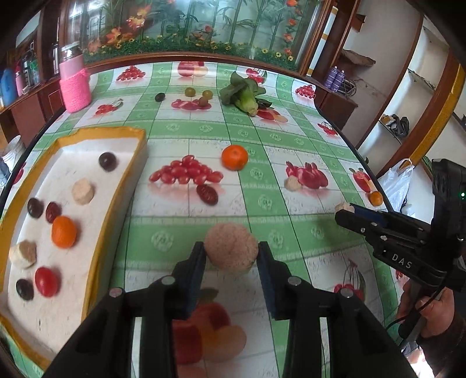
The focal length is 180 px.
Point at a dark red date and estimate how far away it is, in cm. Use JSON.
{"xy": [207, 194], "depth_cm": 21.5}
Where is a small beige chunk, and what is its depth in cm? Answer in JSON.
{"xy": [290, 183], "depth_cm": 24.4}
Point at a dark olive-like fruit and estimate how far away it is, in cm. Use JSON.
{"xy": [159, 97], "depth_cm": 32.6}
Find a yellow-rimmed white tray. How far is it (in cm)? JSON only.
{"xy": [87, 163], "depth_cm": 20.0}
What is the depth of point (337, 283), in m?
0.18
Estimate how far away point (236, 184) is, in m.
0.23
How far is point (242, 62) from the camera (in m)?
0.92
